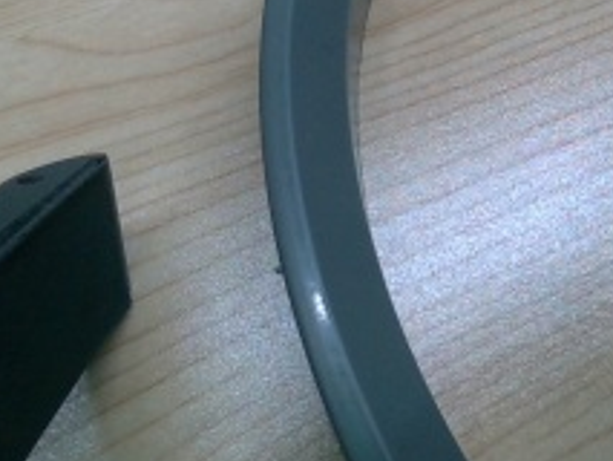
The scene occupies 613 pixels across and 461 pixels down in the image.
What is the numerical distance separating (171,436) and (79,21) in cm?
7.6

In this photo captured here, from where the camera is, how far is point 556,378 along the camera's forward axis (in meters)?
0.089

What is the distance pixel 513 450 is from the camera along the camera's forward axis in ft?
0.285

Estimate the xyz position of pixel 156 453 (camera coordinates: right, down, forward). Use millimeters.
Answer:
(-20, 31, 93)

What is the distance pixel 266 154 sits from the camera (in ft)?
0.262

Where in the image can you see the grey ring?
[320,234]

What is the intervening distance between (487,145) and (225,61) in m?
0.049

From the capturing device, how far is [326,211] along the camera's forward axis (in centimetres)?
7.7

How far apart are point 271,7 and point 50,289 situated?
0.046m

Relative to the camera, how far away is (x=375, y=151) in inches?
4.09

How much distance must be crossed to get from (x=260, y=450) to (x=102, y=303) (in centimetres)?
3.0

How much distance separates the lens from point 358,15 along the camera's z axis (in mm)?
98

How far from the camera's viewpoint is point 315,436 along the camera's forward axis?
0.091 meters

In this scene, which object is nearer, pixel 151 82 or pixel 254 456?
pixel 254 456

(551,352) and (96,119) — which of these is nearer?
(551,352)

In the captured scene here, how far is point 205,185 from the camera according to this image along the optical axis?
0.106 meters

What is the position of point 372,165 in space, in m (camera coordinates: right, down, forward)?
(0.011, -0.011, 0.103)
